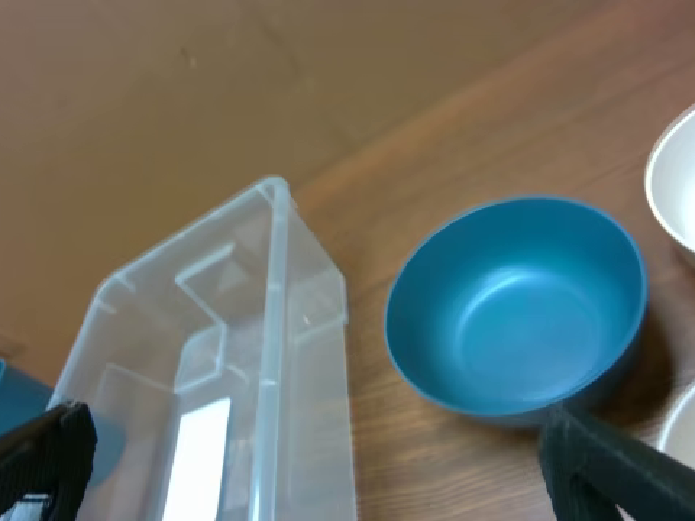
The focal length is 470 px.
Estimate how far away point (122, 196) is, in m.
0.738
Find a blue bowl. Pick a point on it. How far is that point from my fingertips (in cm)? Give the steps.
Where the fingertips would meet: at (309, 431), depth ≈ 9.5 cm
Blue bowl: at (514, 311), depth ≈ 35.6 cm
Ahead = object depth - fingertip depth = 35.6 - 9.5 = 26.1 cm
Right of the fingertips ≈ 15.6 cm
Down from the fingertips ≈ 0.6 cm
Straight-line distance = sqrt(ahead^2 + right^2 + down^2) = sqrt(26.1^2 + 15.6^2 + 0.6^2) = 30.4 cm
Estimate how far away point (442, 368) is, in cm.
35.3
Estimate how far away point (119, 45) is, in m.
0.583
